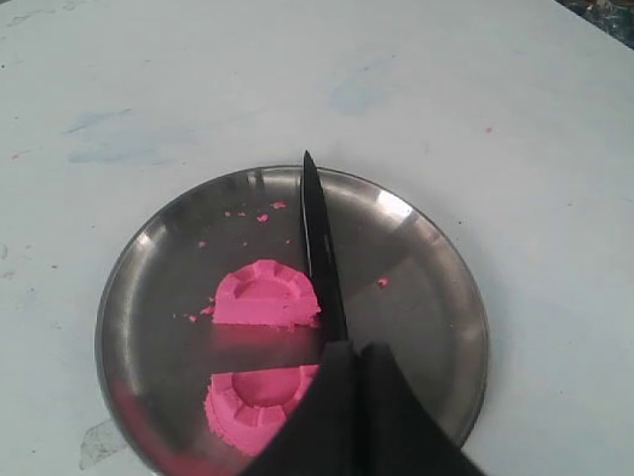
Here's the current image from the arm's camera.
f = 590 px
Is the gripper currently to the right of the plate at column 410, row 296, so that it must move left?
nope
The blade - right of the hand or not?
nope
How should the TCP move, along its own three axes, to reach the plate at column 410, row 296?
42 mm right, then 133 mm down, then 298 mm forward
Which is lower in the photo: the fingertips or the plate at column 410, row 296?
the fingertips
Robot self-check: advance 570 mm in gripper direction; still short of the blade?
nope
